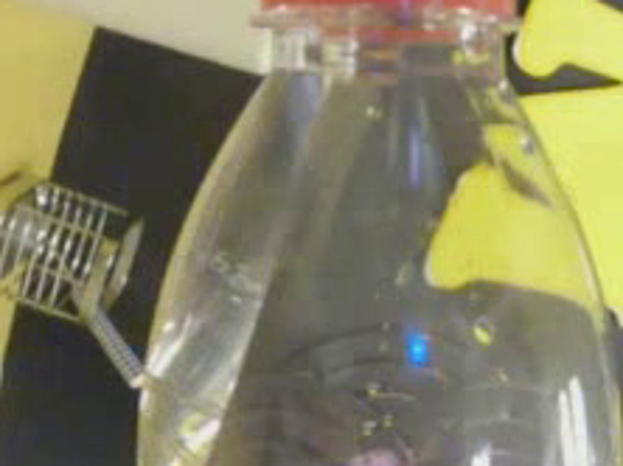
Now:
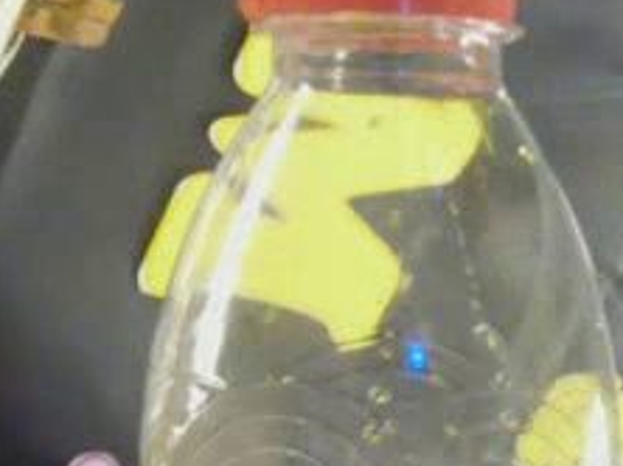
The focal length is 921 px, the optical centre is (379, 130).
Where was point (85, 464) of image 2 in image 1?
hidden
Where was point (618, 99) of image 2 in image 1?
out of view
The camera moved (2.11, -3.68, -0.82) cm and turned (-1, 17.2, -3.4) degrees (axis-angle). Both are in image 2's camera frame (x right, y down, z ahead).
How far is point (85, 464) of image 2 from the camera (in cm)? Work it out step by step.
In image 1: hidden, so can't triangulate
Depth by eye ≈ 89.3 cm
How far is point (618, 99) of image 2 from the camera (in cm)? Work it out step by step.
In image 1: out of view, so can't triangulate
Depth by eye ≈ 102.4 cm
